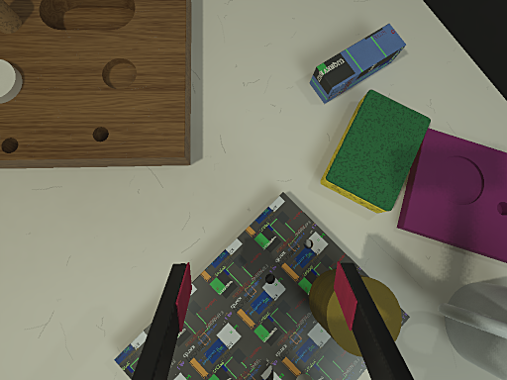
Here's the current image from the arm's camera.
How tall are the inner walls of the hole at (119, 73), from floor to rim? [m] roughly 0.008 m
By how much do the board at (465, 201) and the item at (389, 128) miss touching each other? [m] roughly 0.004 m
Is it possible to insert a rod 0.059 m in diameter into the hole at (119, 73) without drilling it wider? no
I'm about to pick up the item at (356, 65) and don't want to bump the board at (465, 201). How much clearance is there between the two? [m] roughly 0.079 m
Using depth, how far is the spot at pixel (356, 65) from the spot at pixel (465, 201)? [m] roughly 0.171 m
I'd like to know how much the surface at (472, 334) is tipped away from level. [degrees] roughly 90°
